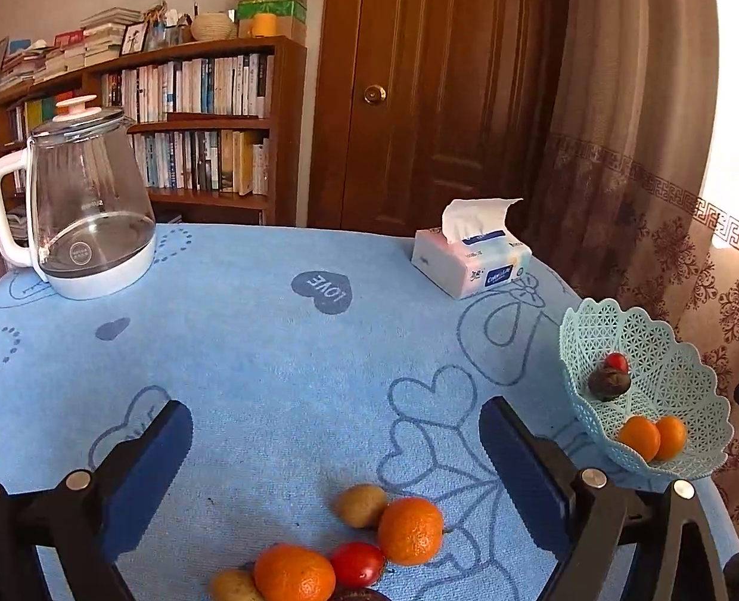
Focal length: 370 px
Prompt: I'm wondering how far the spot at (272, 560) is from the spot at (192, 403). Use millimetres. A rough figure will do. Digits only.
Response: 136

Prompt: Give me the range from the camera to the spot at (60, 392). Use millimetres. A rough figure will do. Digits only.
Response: 200

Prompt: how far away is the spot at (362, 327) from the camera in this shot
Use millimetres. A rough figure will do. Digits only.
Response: 331

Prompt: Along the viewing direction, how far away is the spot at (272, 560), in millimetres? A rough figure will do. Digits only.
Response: 131

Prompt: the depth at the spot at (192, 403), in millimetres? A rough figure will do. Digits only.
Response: 229

